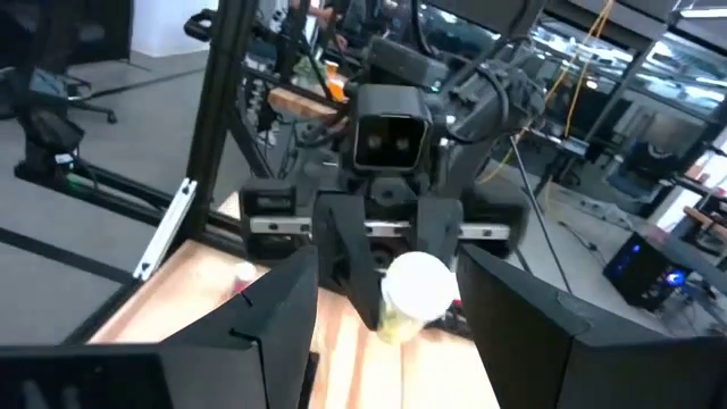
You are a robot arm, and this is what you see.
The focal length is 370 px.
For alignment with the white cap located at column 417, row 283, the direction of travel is right.
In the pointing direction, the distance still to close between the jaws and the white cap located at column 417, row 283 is 3 cm.
